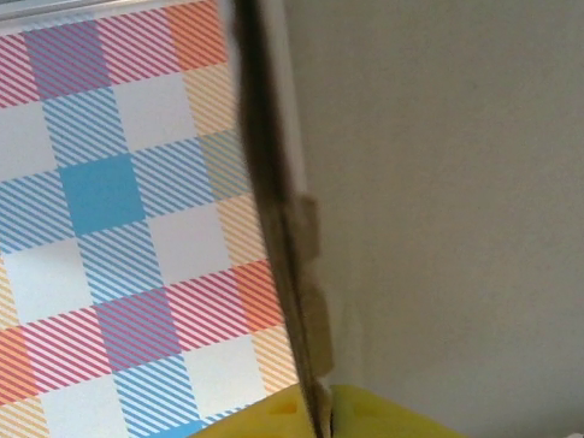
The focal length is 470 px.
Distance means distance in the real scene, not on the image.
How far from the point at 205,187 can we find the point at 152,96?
13.3cm

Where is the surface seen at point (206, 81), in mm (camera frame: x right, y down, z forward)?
(-110, -178, 625)

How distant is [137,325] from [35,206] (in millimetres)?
192

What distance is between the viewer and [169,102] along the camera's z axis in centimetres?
61.8

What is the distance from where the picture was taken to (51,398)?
58.0 cm

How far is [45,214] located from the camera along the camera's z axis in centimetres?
59.5

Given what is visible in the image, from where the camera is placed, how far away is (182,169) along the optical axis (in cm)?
61.4

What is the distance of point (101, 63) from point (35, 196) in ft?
0.610

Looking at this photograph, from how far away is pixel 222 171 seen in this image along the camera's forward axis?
0.619 metres

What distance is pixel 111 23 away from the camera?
0.617 metres

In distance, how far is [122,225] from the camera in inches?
23.73

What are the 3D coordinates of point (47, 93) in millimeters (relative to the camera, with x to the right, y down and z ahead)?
(-302, -156, 605)

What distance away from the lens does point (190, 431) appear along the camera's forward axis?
59.1 centimetres

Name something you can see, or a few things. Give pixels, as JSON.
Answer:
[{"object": "box panel", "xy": [505, 183]}]

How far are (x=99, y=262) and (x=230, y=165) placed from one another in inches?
7.99
